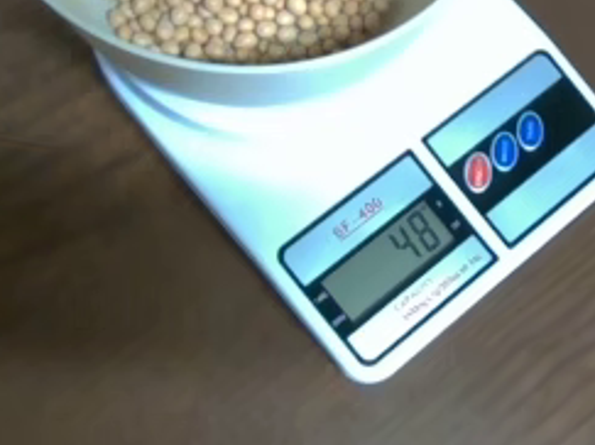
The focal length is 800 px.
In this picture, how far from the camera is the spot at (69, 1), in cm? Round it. Roughly 27 cm.
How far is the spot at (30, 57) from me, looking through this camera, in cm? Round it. Around 34 cm.
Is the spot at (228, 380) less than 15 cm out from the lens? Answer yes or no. No.
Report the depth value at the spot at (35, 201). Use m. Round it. 0.32 m or so.
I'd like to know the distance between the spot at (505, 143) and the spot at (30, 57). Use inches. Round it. Somewhere around 8 in.
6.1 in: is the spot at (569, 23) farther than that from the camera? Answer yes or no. Yes.
